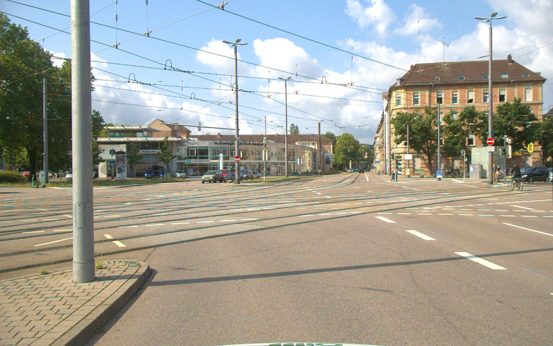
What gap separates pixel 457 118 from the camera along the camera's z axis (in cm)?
7605

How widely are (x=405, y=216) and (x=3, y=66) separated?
52.8 m

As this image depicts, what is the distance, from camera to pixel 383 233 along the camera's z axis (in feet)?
38.1

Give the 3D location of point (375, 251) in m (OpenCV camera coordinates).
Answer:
(1.87, 1.53, 9.22)

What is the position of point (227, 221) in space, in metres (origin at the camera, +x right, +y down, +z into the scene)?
(-1.62, 1.46, 14.01)

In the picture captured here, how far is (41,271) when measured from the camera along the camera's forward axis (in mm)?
6487

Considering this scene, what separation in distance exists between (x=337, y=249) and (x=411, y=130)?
6665 cm

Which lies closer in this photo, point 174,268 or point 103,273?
point 103,273

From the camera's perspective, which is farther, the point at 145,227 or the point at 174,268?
the point at 145,227

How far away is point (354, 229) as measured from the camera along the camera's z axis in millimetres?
12158

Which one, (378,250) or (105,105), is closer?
(105,105)

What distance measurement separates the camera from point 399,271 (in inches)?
292

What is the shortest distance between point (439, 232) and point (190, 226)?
6.65 m

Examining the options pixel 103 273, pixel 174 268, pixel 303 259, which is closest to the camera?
pixel 103 273

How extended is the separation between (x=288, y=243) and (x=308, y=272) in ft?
8.62

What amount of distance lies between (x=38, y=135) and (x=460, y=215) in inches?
2286

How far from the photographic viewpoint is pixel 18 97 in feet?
176

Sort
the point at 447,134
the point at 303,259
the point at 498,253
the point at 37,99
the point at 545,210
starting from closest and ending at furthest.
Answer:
the point at 303,259 → the point at 498,253 → the point at 545,210 → the point at 37,99 → the point at 447,134

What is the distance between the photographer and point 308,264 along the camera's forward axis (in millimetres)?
7774

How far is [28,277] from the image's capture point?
619cm

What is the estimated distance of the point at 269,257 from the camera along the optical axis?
8.38 m

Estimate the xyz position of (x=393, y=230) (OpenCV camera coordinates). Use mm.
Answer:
(2965, 1513, 12313)

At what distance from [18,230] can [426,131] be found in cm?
6814
